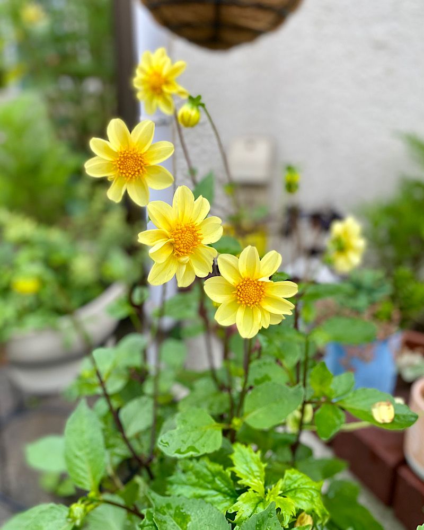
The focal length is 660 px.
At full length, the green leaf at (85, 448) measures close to 0.08 m.
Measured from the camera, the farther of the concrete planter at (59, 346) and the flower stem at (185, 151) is the concrete planter.
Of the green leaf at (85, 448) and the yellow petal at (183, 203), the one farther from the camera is the green leaf.
